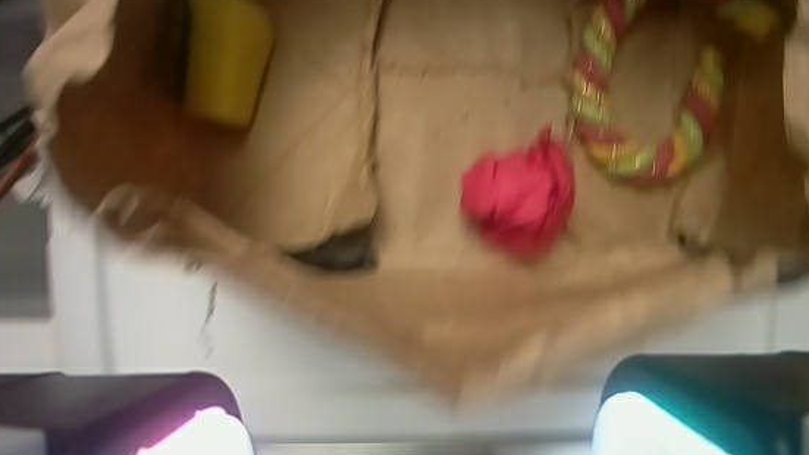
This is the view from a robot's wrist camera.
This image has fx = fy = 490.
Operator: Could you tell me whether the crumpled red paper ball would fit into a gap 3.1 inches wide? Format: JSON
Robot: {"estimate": true}
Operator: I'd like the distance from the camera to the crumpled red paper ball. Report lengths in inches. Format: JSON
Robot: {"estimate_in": 8.4}
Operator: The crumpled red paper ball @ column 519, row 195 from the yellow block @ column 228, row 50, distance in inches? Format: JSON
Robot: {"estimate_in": 5.9}
